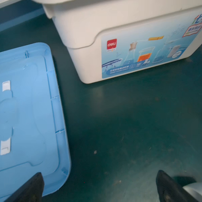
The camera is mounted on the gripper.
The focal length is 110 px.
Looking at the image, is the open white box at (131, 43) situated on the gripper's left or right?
Right
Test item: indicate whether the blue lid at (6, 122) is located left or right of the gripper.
Left
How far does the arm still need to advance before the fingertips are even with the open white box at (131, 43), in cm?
13.8 centimetres
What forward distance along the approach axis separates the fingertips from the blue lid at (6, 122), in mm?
137 millimetres
